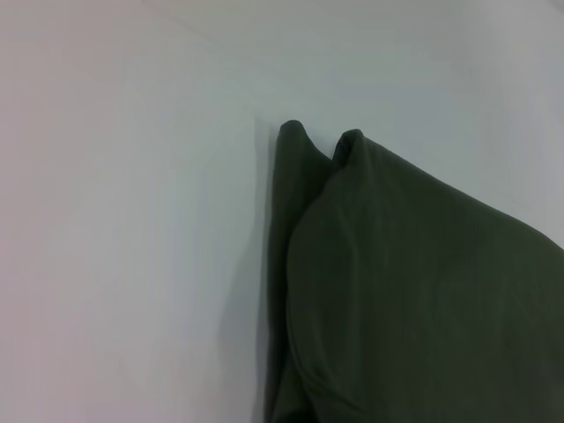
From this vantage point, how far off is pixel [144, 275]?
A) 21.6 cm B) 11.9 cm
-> A
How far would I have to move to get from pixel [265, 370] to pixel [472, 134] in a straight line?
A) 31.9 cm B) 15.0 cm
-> A
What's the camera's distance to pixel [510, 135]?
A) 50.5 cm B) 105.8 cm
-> A
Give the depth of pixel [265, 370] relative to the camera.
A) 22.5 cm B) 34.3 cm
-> A
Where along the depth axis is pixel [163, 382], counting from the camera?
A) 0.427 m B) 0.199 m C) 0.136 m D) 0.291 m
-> B
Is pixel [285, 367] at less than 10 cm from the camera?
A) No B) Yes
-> A
